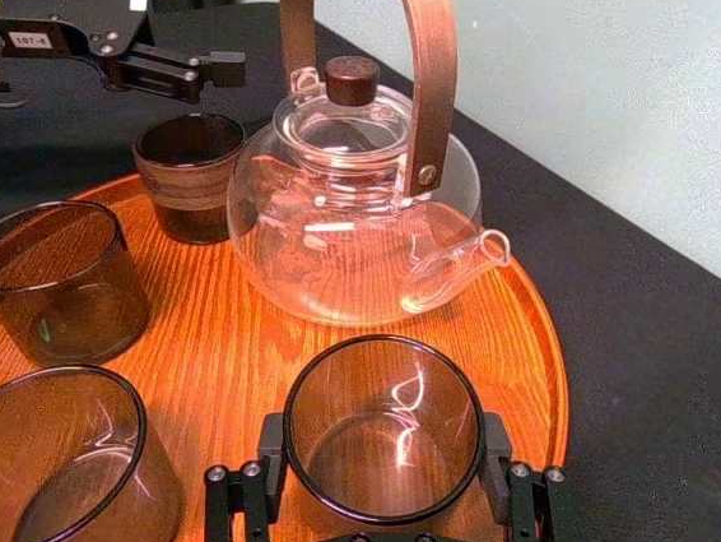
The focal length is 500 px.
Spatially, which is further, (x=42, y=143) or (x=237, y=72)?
(x=42, y=143)

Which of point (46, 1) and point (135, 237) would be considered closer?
point (46, 1)

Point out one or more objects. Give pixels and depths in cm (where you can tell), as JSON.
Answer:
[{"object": "teapot", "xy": [350, 219], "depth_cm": 23.9}, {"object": "glass", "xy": [384, 429]}]

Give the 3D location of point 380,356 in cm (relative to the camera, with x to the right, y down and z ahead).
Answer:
(0.8, 3.3, 19.3)

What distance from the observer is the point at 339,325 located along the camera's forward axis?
26.8 cm

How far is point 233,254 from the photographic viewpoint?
32.6 cm

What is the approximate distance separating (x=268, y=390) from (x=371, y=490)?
8.1 cm

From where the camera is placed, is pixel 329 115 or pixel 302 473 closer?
pixel 302 473

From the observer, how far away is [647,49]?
0.318 metres

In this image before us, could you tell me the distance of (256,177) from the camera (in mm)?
263

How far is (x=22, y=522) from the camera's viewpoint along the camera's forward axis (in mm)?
199

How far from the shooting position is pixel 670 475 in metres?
0.222

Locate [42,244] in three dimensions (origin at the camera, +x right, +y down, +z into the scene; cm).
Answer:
(-17.0, -1.4, 26.7)

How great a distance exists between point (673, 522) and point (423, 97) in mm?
204

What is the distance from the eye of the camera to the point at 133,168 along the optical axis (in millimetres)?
404

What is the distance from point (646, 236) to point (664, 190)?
0.108ft

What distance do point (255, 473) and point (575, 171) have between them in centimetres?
35.0

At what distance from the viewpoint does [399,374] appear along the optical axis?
19.8 cm
